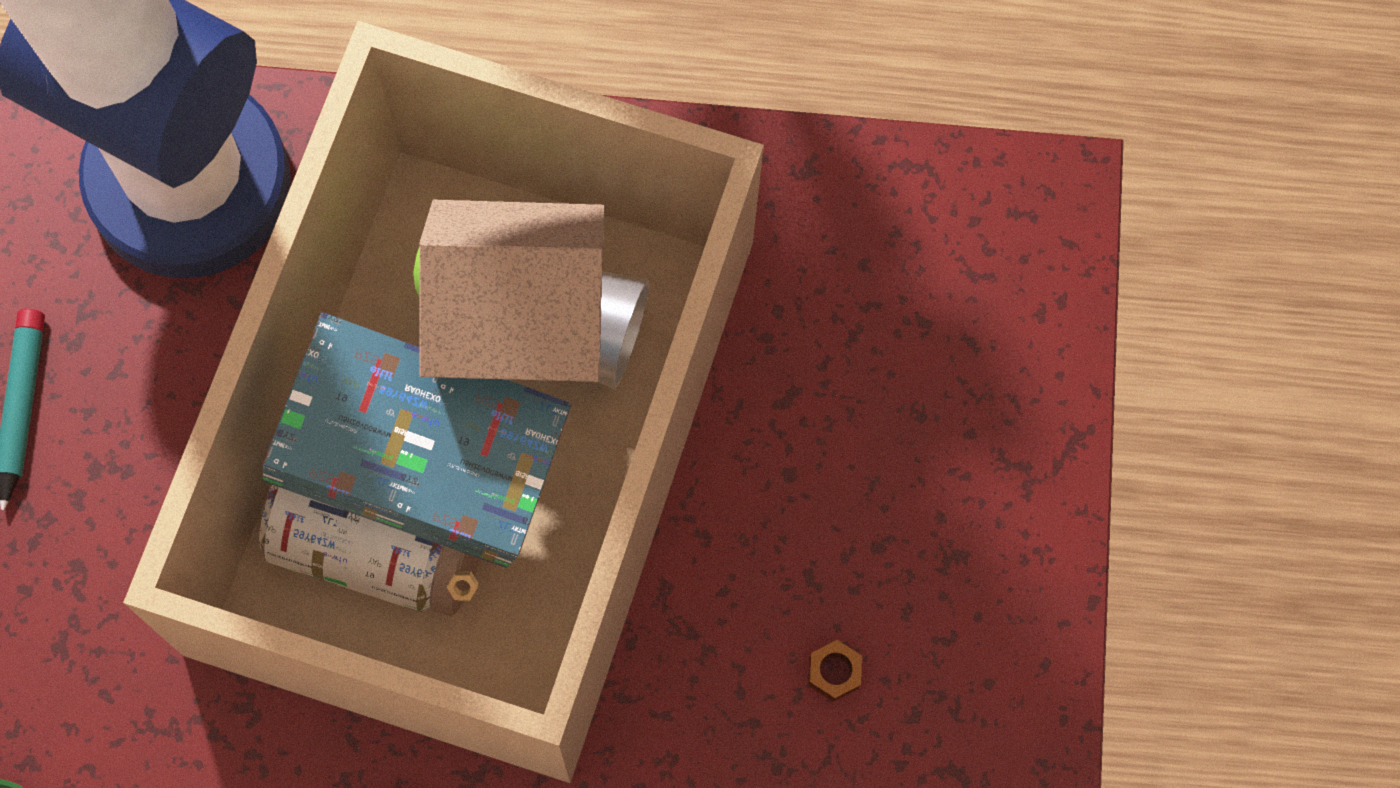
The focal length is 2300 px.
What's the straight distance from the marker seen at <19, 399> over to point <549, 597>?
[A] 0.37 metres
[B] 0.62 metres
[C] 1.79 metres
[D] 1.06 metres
A
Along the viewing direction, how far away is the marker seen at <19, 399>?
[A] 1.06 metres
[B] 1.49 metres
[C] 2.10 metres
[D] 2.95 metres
B
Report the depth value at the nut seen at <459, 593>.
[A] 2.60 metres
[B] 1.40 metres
B
